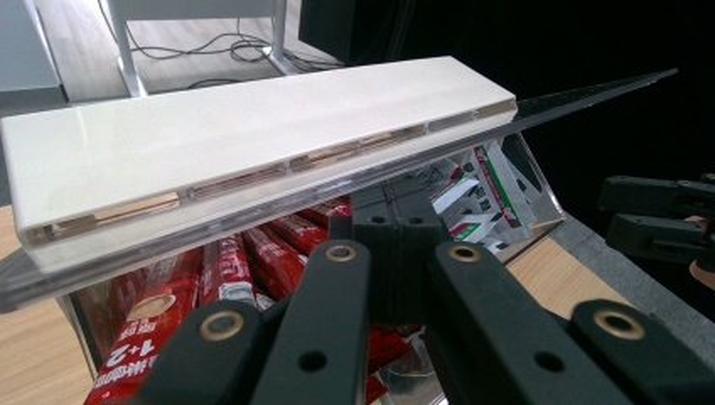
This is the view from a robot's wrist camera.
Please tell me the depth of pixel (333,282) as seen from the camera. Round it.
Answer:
Maybe 7 cm.
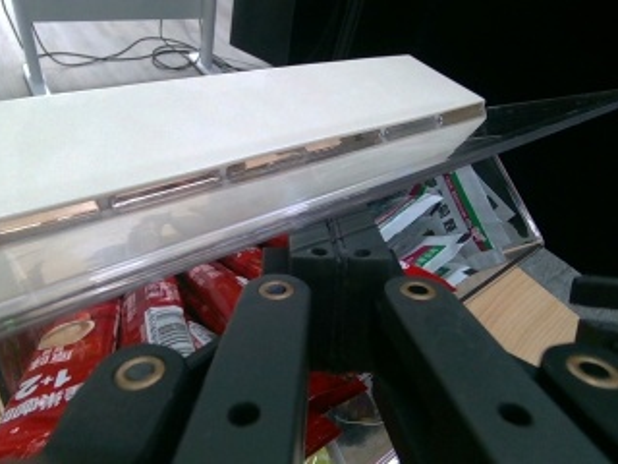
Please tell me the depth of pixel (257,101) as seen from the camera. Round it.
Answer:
Maybe 19 cm.
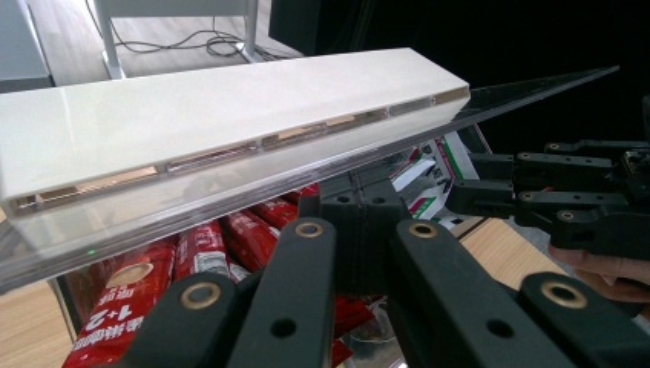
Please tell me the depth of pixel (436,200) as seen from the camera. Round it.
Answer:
Maybe 22 cm.
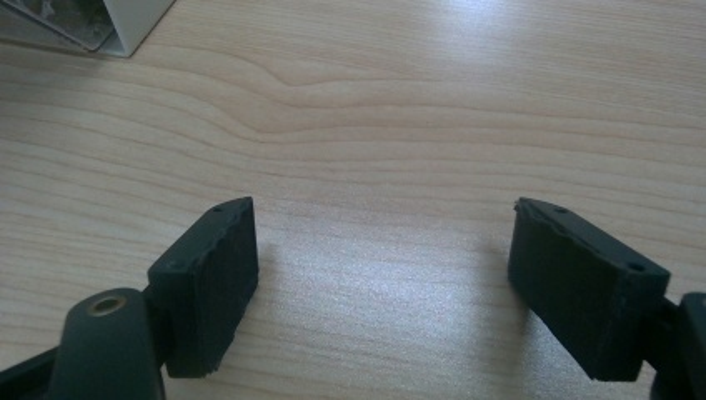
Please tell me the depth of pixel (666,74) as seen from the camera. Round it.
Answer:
Maybe 15 cm.
